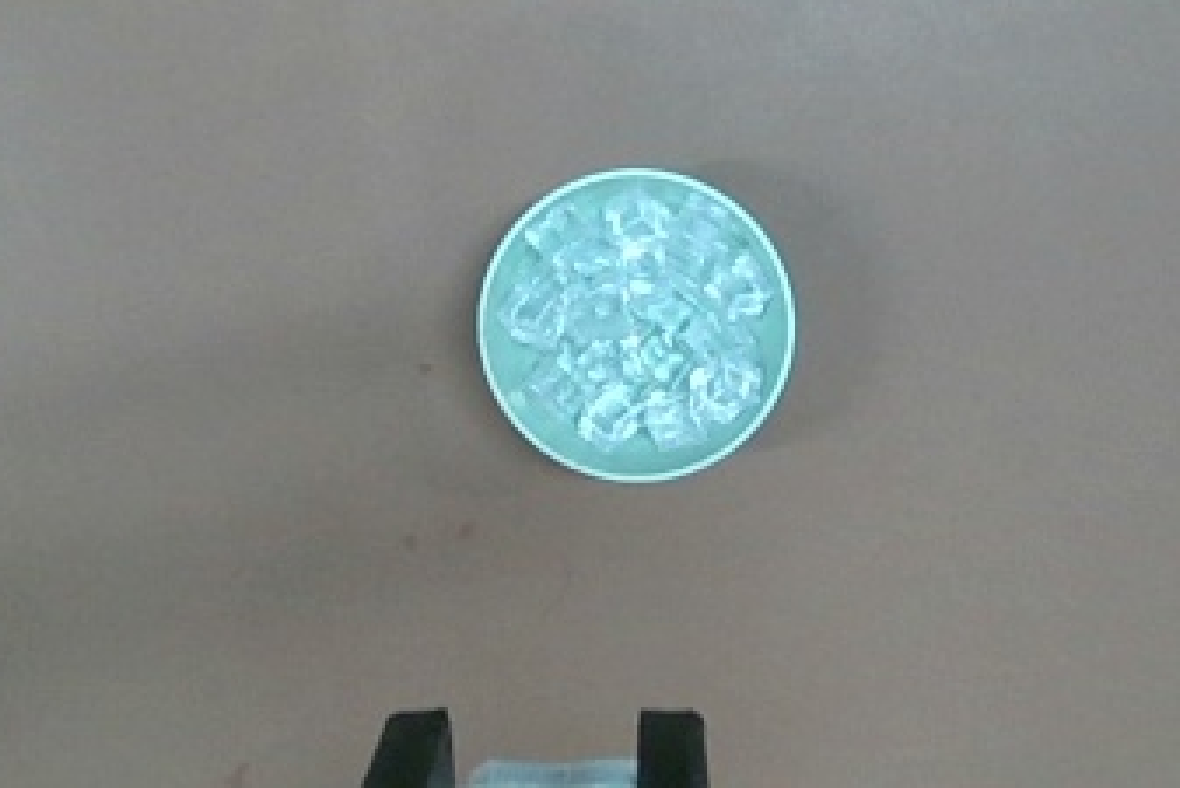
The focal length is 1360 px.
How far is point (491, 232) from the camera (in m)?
0.62
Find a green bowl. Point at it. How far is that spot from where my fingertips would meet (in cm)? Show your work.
Where the fingertips would meet: at (541, 786), depth ≈ 16.4 cm
Green bowl: at (509, 358), depth ≈ 59.5 cm
Forward = object depth − fingertip depth = 59.5 − 16.4 = 43.1 cm
Right of the fingertips ≈ -4.2 cm
Down from the fingertips ≈ -3.1 cm
Total distance = √(forward² + right² + down²) = √(43.1² + (-4.2)² + (-3.1)²) = 43.4 cm
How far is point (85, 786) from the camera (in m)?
0.67
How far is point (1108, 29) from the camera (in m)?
0.60
